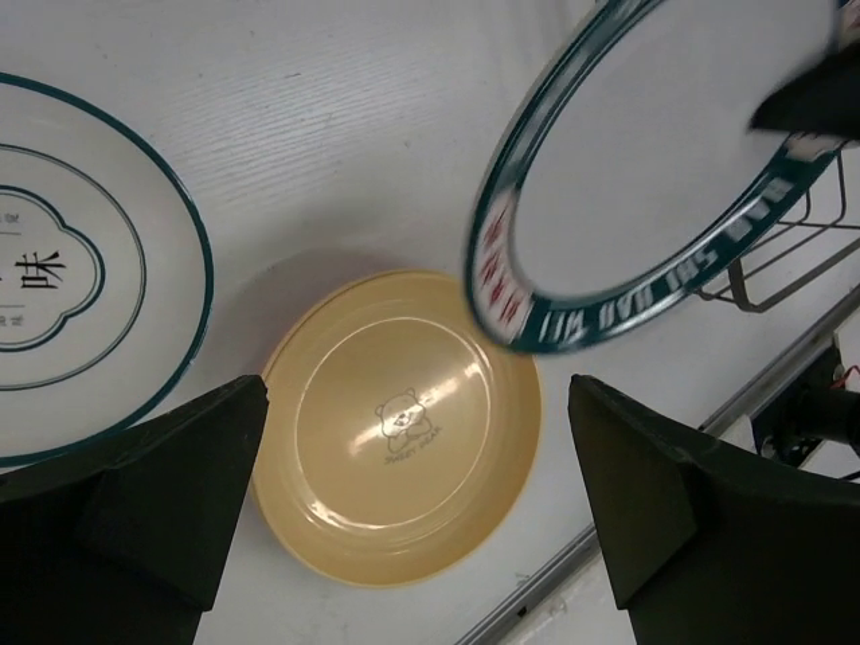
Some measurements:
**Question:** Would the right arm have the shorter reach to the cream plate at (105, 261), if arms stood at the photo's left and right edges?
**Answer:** no

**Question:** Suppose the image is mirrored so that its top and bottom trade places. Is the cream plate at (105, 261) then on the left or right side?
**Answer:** left

